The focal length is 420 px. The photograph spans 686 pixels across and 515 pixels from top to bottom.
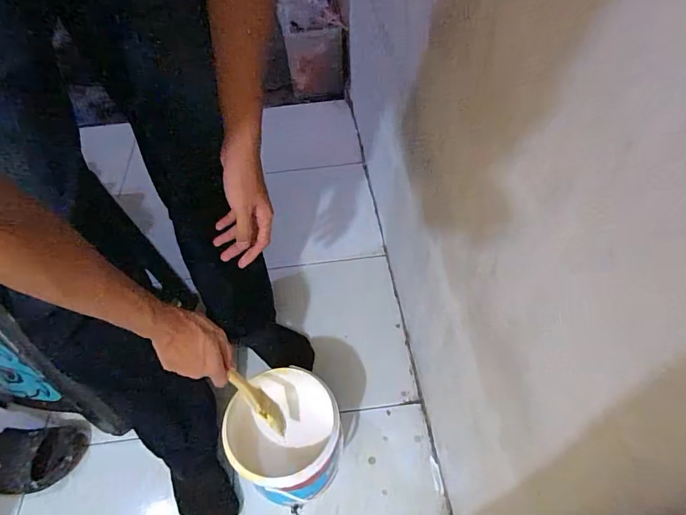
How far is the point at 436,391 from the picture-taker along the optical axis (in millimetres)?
757

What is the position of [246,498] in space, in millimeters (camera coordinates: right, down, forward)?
(-178, 446, 755)

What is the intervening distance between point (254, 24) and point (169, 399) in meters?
0.67

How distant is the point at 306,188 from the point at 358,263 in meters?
0.34

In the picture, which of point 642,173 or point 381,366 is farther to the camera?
point 381,366

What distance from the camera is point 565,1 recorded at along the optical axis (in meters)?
0.30

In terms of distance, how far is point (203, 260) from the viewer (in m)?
0.84

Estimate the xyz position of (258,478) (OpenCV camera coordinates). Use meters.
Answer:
(-0.129, 0.336, 0.620)

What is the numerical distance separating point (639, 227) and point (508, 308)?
7.37 inches

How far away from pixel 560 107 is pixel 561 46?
0.04 meters

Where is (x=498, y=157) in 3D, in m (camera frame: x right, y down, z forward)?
(0.154, -0.099, 0.419)

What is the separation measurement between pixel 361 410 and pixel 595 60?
74.5 cm

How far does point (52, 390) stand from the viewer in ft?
2.34

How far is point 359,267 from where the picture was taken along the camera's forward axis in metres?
1.09

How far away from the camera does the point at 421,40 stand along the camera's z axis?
0.65 meters

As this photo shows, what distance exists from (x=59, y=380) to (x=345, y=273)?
25.63 inches

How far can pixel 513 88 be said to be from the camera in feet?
1.24

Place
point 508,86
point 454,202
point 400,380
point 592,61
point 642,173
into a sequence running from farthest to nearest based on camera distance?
point 400,380 > point 454,202 > point 508,86 > point 592,61 > point 642,173

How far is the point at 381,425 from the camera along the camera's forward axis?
840 mm

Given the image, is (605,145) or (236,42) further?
(236,42)

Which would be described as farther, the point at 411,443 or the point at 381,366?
the point at 381,366

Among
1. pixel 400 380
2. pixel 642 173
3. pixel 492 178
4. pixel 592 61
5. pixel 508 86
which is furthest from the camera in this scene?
pixel 400 380

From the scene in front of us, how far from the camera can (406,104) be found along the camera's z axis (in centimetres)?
79.1
